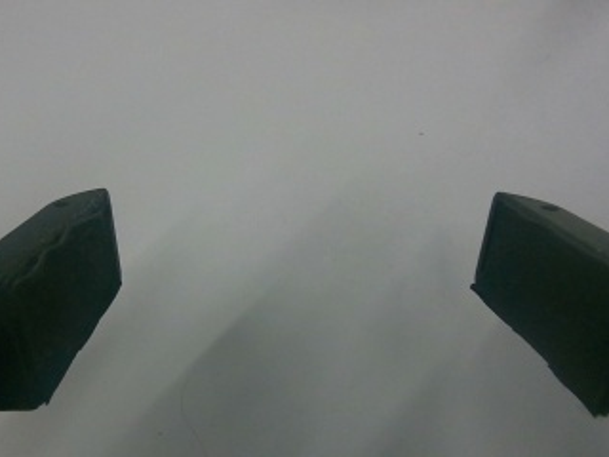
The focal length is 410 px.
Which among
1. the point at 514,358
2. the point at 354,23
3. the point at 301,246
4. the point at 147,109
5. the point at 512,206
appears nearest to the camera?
the point at 512,206

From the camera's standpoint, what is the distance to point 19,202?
0.152 m

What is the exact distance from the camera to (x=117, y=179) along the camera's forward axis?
6.06 inches

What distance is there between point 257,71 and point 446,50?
3.22 inches

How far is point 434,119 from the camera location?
0.525 feet

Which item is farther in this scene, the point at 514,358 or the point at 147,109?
the point at 147,109

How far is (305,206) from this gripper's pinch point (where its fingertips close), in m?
0.034

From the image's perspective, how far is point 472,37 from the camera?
0.609 ft

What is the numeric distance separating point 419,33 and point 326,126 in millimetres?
71

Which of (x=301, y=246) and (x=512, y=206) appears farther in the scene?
(x=301, y=246)

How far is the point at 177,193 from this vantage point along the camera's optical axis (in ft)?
0.486

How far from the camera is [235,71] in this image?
0.185 m

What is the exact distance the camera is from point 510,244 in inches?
3.46

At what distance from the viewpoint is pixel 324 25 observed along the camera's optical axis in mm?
199

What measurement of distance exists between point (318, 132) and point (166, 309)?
8.6cm

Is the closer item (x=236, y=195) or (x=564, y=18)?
(x=236, y=195)

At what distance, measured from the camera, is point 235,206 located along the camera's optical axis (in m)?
0.143

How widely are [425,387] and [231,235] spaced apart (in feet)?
0.240

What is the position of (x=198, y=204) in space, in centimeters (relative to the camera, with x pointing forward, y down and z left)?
(14.5, -0.8, 3.8)

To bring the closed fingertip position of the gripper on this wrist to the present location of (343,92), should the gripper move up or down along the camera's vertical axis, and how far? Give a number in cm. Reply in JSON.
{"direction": "up", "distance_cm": 5.1}

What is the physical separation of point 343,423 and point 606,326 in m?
0.062

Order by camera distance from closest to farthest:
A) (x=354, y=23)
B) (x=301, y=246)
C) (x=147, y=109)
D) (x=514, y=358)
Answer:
(x=514, y=358)
(x=301, y=246)
(x=147, y=109)
(x=354, y=23)

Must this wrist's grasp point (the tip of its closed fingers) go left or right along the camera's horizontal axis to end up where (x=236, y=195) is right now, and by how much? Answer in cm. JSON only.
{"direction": "left", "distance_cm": 2.0}

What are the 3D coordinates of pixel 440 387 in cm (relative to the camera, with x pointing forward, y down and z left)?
(10.8, 4.1, -3.4)

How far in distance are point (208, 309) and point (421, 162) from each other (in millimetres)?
88

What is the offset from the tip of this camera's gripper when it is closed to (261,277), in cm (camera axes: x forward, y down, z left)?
(2.0, 2.0, 0.9)

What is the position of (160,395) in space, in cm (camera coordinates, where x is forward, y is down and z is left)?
(11.0, 4.6, 3.9)
